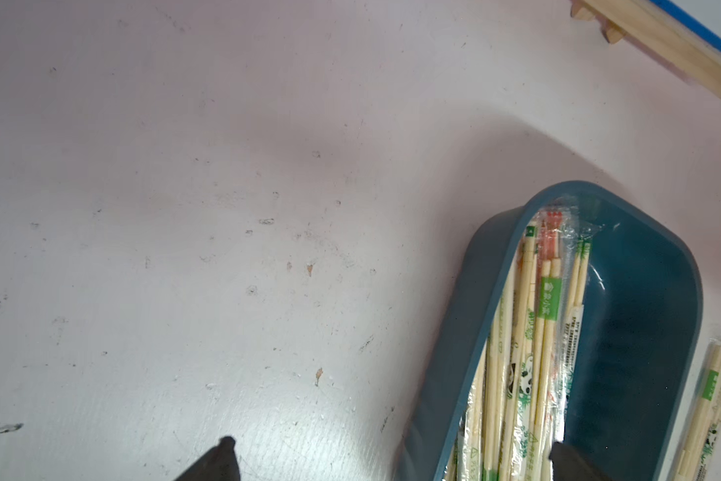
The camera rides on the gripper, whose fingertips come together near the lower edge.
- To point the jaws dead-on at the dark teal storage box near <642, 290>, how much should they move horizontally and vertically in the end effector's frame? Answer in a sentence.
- It's 0.192 m right and 0.032 m down in the gripper's frame.
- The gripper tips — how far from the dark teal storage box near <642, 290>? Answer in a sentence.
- The separation between the fingertips and the dark teal storage box near <642, 290> measures 0.250 m.
